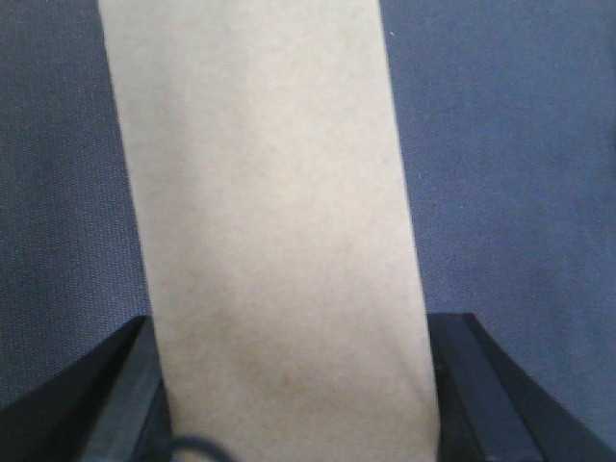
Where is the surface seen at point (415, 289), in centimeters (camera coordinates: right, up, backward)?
(2.2, -1.5, -8.8)

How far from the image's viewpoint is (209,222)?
86 millimetres

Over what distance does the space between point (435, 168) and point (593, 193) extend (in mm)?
160

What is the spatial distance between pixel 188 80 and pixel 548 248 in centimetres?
38.1

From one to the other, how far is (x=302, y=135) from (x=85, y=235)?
230 mm

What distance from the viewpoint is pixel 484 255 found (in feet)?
1.212

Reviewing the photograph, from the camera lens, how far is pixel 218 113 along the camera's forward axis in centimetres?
8.7

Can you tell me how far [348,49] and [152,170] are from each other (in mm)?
43

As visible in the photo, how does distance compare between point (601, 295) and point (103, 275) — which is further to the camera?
point (601, 295)

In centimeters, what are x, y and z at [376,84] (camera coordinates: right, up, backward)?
(1.5, 2.4, -9.1)

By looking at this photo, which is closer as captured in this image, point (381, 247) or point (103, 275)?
point (381, 247)

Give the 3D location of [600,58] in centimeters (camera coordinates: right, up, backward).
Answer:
(27.7, 13.9, -44.0)

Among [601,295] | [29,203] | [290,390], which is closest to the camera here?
[290,390]

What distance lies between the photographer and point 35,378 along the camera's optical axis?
26.4cm

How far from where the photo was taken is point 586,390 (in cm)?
38.5

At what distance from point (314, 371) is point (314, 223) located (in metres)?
0.026

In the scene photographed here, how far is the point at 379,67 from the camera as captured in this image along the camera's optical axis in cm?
9.1

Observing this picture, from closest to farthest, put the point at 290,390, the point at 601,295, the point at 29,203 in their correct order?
the point at 290,390 → the point at 29,203 → the point at 601,295

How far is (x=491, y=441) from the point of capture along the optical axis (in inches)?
2.56

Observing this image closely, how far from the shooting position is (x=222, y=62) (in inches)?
3.44

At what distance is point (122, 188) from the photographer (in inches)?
11.44

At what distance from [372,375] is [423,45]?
13.54 inches

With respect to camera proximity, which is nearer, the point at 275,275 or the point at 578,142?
the point at 275,275
